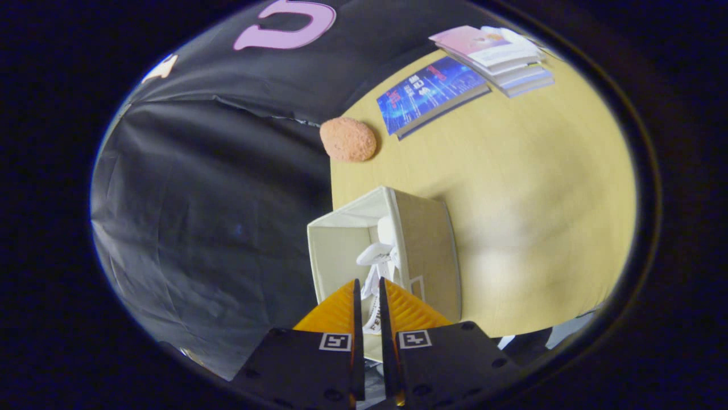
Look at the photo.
**What distance is the surface at (403, 96) from the camera at? Use mm.**
369 millimeters.

**What distance is the surface at (296, 266) from the camera at? Use mm.**
626 millimeters.

**What distance is the surface at (251, 245) from the camera at? Use mm.**
542 millimeters.

**What distance is the surface at (464, 326) from the camera at? Use mm.**
64 millimeters.

**What distance is the surface at (448, 328) from the camera at? Use mm.**
66 millimeters.

**What distance is the surface at (486, 291) from the camera at? Use mm.**
260 millimeters.

**If you stretched a string from the surface at (497, 156) straight to the surface at (464, 326), how long would it be? Use mm.**
319 millimeters or so.

